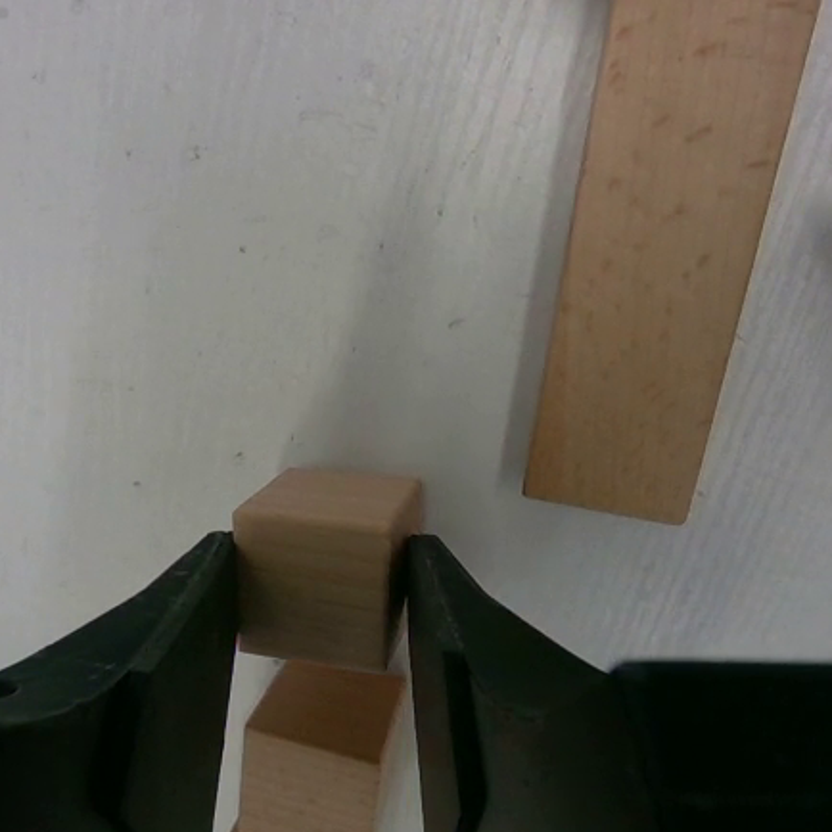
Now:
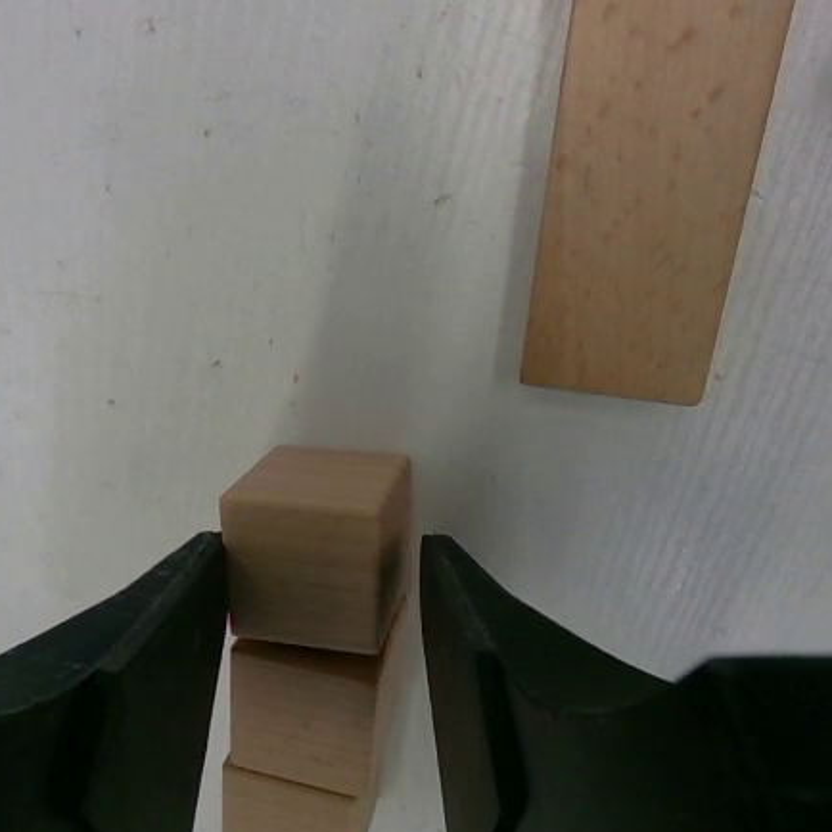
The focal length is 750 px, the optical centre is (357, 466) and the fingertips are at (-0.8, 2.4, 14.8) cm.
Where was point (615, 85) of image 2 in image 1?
[616, 246]
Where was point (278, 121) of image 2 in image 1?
[309, 244]
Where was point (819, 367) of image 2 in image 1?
[792, 490]
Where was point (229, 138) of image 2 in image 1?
[263, 256]
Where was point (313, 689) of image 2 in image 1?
[321, 768]
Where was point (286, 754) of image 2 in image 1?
[292, 826]
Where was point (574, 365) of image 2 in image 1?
[572, 483]
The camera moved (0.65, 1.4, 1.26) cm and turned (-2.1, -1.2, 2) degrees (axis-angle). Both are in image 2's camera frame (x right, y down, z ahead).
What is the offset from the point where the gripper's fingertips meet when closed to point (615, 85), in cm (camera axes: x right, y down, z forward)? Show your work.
Match in image 1: (616, 246)
Lens distortion: small
Corrected for the turn = (616, 246) rotated by (2.1, 1.2, -2) degrees = (628, 205)
Disparity in y = 205 - 85 = 120 px
Pixels from centre = 205 - 466 = -261 px
Depth = (focal length * move down - pixels from centre * move ahead) / disparity = (750 * 1.4 - (-261) * 1.26) / 120 = (1050 - (-328.86)) / 120 = 1378.86 / 120 = 11.5 cm
Right of the camera = (x - centre x) * depth / focal length = (615 - 357) * 11.5 / 750 = 4.0 cm
Down from the camera = (y - centre y) * depth / focal length = (85 - 466) * 11.5 / 750 = -5.8 cm
Offset = (right, down, depth) - fingertips = (4.0, -5.8, 11.5) - (-0.8, 2.4, 14.8) = (4.8, -8.2, -3.3) cm
Between the fingers? no
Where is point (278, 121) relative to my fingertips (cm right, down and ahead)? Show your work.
Match in image 1: (309, 244)
Lens distortion: small
Corrected for the turn = (309, 244) rotated by (2.1, 1.2, -2) degrees = (316, 216)
Disparity in y = 216 - 121 = 95 px
Pixels from centre = 216 - 466 = -250 px
Depth = (focal length * move down - pixels from centre * move ahead) / disparity = (750 * 1.4 - (-250) * 1.26) / 95 = (1050 - (-315)) / 95 = 1365 / 95 = 14.4 cm
Right of the camera = (x - centre x) * depth / focal length = (278 - 357) * 14.4 / 750 = -1.5 cm
Down from the camera = (y - centre y) * depth / focal length = (121 - 466) * 14.4 / 750 = -6.6 cm
Offset = (right, down, depth) - fingertips = (-1.5, -6.6, 14.4) - (-0.8, 2.4, 14.8) = (-0.7, -9.0, -0.4) cm
Between the fingers? no
